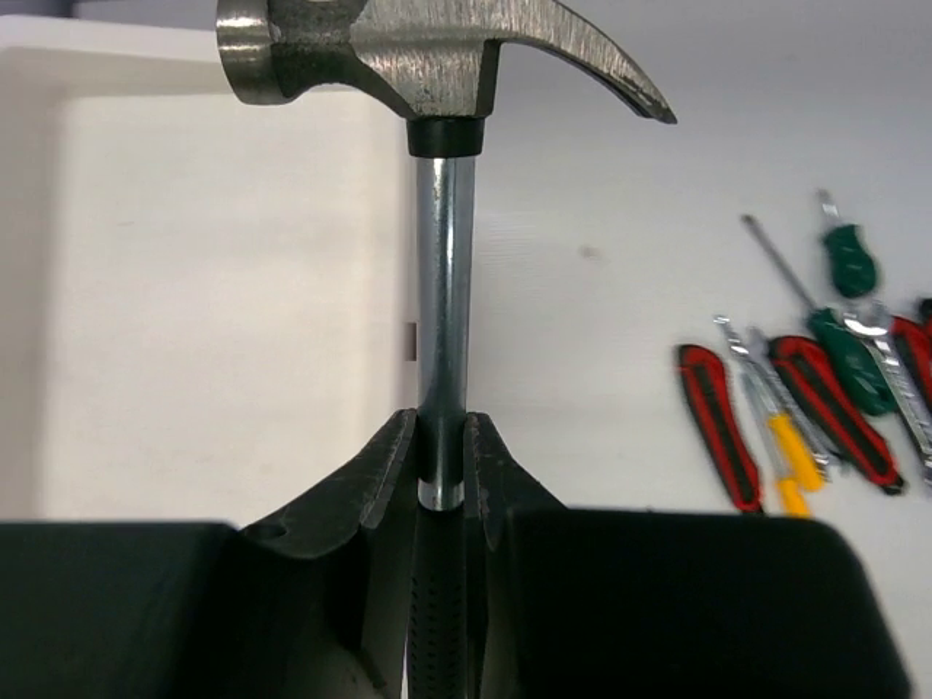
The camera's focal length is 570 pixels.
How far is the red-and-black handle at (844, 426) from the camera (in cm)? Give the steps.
Physical size: about 15.5 cm
Endpoints: (784, 337), (890, 494)
Size in pixels = sqrt((890 - 784)^2 + (494 - 337)^2) = 189 px
Depth = focal length * physical size / size in pixels = 570 * 15.5 / 189 = 46.7 cm
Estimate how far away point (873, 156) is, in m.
0.482
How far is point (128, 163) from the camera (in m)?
0.278
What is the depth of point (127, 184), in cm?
27.8
